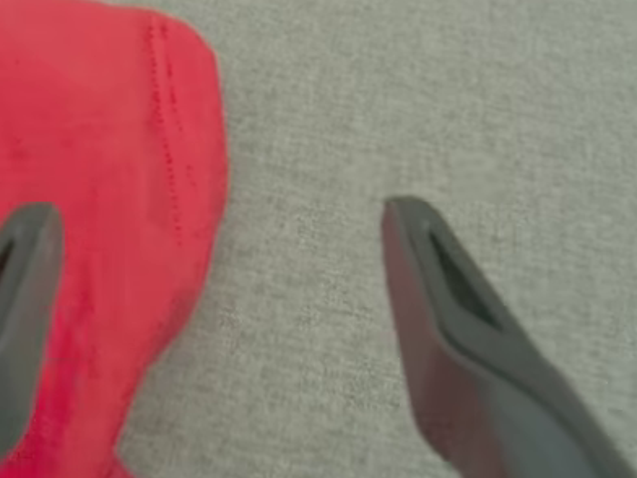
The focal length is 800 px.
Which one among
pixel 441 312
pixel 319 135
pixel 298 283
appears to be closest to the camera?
pixel 441 312

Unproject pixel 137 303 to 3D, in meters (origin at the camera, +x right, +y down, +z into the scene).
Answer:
(-0.035, 0.012, 0.152)

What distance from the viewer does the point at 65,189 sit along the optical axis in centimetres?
16.0

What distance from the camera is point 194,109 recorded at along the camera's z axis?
7.60 inches

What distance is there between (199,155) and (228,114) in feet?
0.124

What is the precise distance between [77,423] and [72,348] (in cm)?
1.4

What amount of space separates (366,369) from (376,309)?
16 mm

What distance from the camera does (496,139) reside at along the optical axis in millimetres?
238

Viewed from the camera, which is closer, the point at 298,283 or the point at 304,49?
the point at 298,283

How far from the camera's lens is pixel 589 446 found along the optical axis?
0.252ft

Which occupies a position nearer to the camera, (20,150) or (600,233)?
(20,150)

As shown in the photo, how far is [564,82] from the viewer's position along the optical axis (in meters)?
0.261

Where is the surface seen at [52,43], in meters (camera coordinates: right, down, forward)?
(-0.062, -0.045, 0.177)

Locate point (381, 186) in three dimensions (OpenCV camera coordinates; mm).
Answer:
(16, -14, 218)

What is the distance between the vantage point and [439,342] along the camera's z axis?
0.088 metres

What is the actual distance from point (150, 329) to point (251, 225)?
0.056 m

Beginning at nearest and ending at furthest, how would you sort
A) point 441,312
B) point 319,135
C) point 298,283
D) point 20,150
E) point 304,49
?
point 441,312 → point 20,150 → point 298,283 → point 319,135 → point 304,49

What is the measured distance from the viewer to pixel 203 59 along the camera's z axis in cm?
20.3

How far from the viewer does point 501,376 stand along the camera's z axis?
0.084m

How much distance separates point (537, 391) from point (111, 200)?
4.10 inches

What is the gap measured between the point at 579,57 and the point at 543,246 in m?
0.084

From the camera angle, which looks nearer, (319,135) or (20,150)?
(20,150)

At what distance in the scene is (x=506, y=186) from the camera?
22.8 cm
